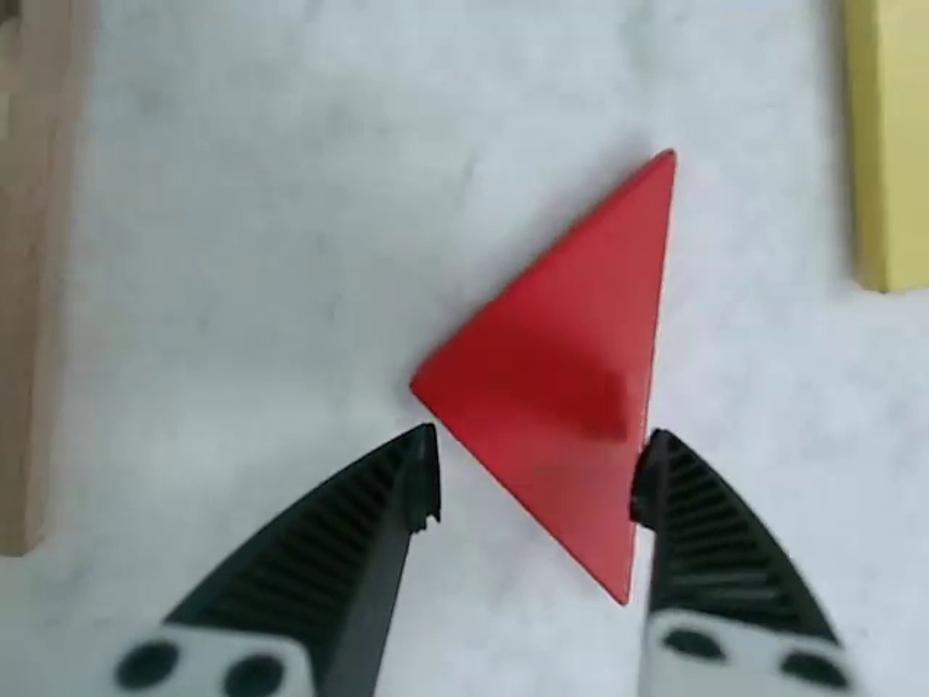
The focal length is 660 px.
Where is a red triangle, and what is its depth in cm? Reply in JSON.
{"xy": [559, 365], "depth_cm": 14.1}
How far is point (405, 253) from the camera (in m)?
0.139
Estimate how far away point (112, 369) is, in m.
0.145
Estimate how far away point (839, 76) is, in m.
0.130
